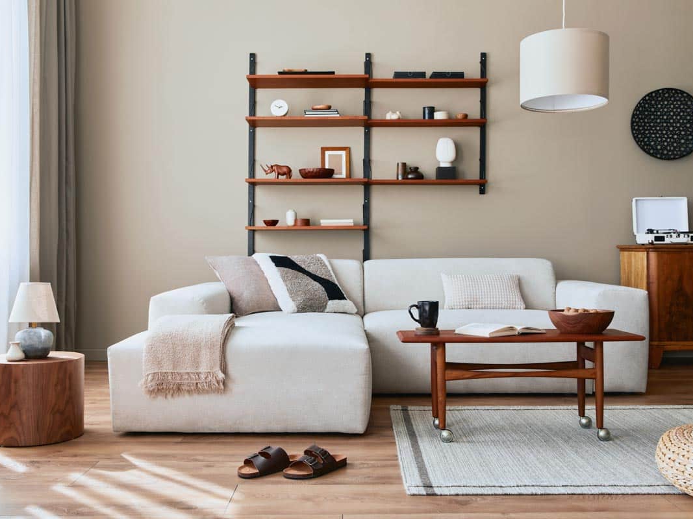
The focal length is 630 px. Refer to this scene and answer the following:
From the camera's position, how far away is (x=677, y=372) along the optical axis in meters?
3.94

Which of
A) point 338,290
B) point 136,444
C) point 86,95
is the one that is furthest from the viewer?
point 86,95

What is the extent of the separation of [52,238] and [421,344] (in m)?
2.33

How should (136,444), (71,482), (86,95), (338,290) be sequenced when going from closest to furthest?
(71,482) → (136,444) → (338,290) → (86,95)

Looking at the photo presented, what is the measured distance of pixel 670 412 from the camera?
2.87 meters

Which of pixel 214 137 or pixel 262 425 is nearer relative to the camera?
pixel 262 425

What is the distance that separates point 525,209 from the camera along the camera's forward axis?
14.2 ft

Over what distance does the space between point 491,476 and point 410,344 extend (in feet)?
4.04

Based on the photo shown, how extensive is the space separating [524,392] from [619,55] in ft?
8.33

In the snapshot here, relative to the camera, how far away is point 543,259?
4.11m

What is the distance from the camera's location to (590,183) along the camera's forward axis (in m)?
4.34

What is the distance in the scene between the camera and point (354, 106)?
4313 mm

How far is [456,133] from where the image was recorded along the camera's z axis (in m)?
4.33

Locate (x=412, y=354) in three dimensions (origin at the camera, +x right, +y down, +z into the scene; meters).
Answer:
(0.34, 0.49, 3.24)

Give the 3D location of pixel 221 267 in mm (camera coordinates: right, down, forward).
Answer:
(-716, 46, 3620)

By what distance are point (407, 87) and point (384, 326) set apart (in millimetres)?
1857

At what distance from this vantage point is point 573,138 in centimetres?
434

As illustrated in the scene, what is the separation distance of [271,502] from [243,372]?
29.2 inches

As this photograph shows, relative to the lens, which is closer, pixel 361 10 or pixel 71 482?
pixel 71 482

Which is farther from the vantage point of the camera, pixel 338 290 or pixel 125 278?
pixel 125 278

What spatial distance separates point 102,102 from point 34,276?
1.37m

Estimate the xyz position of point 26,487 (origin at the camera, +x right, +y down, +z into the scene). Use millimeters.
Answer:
(-1008, 719, 1992)

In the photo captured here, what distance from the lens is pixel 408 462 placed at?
7.23ft
